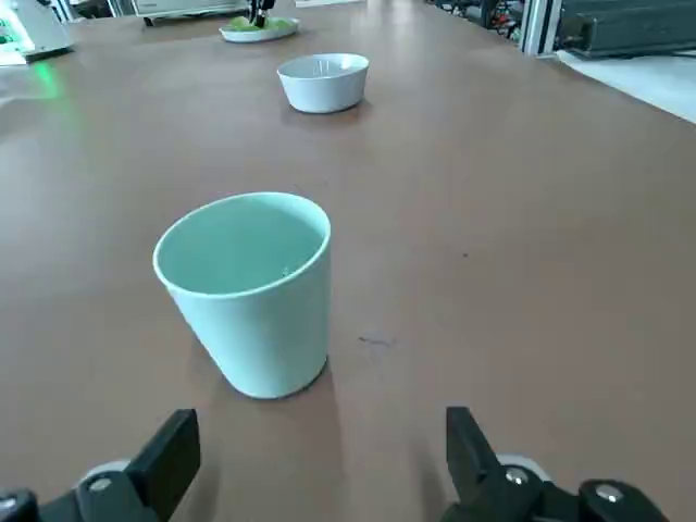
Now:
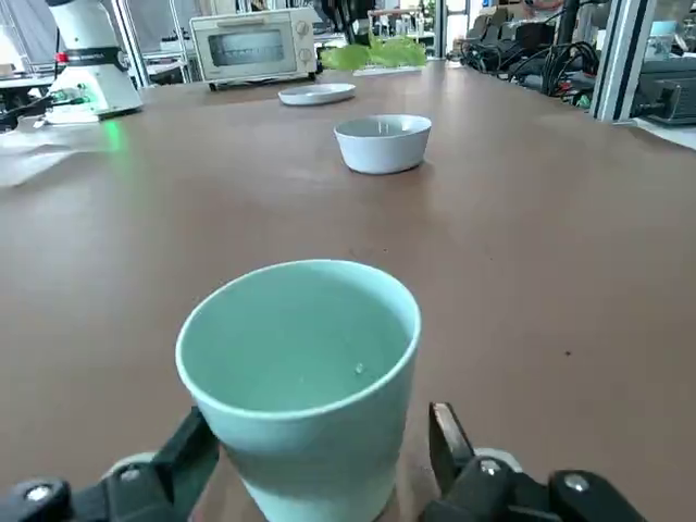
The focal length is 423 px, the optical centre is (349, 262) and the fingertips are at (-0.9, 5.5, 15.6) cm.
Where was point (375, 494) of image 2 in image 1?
[311, 356]
